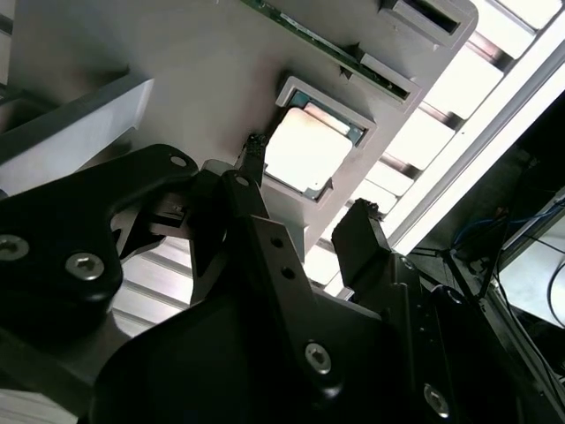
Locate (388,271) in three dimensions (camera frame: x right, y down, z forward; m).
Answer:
(0.035, 0.020, 0.114)

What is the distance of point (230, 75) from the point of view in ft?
0.65

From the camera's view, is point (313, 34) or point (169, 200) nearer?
point (169, 200)

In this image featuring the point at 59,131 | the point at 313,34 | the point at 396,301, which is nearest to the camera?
the point at 396,301

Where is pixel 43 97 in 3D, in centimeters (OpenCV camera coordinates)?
(-14.4, -6.8, 21.0)

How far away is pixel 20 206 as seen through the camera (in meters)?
0.07

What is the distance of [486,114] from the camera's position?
0.21 m

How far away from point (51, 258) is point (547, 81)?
0.25 meters

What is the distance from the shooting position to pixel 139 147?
0.22 m

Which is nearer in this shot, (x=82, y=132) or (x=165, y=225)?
(x=165, y=225)

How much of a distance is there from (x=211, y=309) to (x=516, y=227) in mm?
1160

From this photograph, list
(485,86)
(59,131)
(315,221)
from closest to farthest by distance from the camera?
(59,131), (485,86), (315,221)

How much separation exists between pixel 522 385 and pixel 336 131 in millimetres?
148

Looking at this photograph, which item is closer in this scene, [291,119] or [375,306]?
[375,306]

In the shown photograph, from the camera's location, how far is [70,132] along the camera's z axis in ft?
0.44

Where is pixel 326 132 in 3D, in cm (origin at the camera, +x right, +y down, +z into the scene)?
(2.5, -4.4, 19.8)

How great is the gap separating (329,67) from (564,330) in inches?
71.45

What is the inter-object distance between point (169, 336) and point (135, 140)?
188mm

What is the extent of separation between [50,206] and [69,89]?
0.17 meters

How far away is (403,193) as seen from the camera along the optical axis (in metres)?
0.24

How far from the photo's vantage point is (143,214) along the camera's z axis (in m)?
0.10

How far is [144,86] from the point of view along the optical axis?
198 millimetres

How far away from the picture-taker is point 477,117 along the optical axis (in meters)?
0.21
